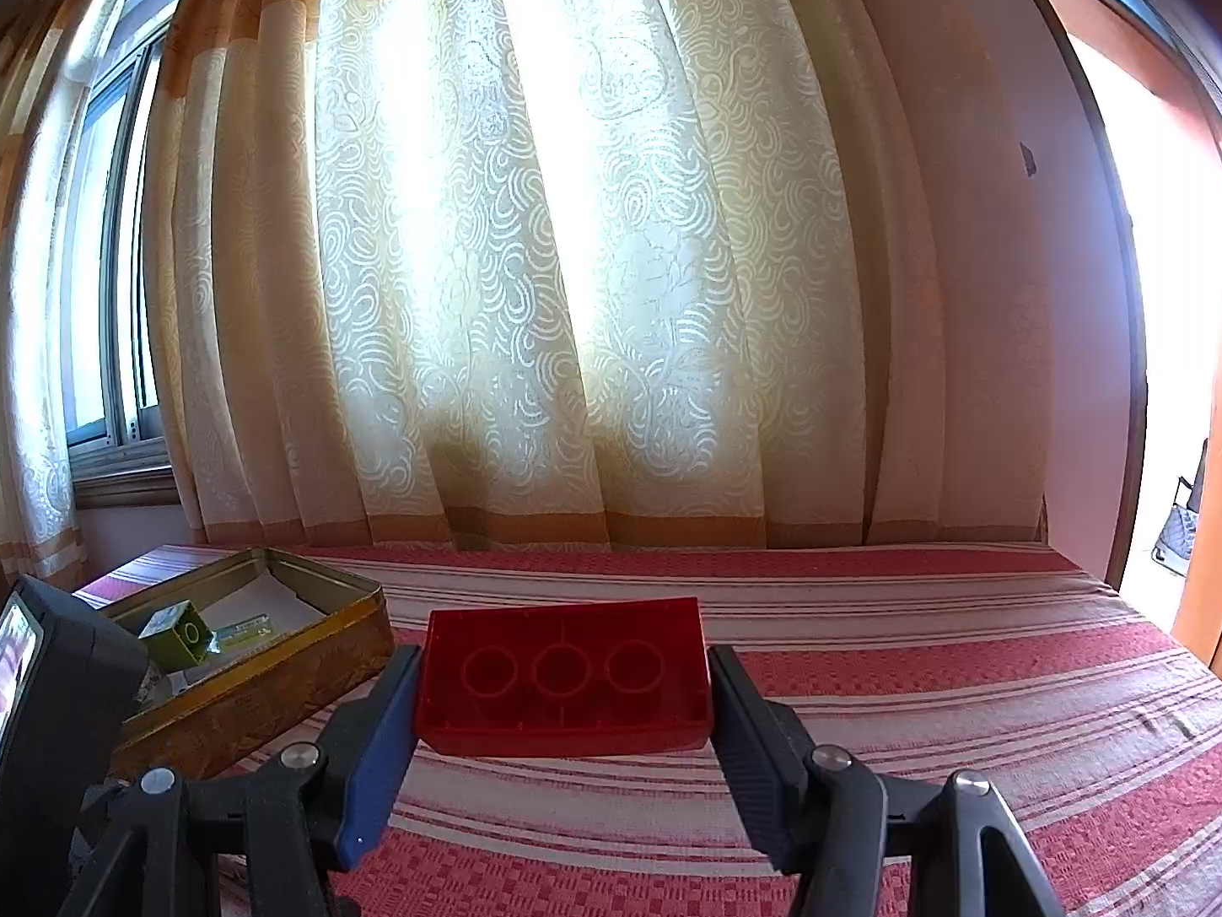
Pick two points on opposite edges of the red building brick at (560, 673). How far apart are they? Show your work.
True span: about 3.4 cm
Opposite edges: (557, 604), (565, 758)
Apparent span = sqrt((565 - 557)^2 + (758 - 604)^2) = 154 px
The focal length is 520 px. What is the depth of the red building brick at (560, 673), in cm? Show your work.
Depth = focal length * true span / apparent span = 520 * 3.4 / 154 = 11.5 cm
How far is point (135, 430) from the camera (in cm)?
74.7
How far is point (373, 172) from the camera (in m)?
0.415
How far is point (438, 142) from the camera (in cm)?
39.5
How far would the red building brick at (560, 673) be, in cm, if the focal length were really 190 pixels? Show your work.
Depth = focal length * true span / apparent span = 190 * 3.4 / 154 = 4.2 cm
